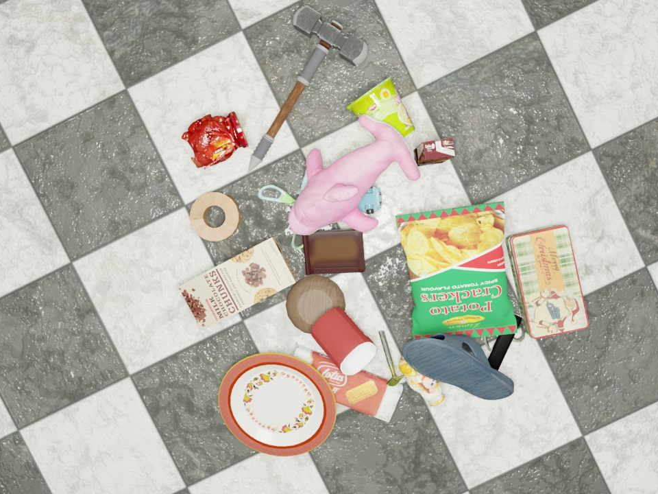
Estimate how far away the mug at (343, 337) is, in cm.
118.2
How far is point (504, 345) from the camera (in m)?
1.202
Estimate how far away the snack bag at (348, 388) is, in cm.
121.7
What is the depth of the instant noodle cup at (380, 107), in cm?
116.5
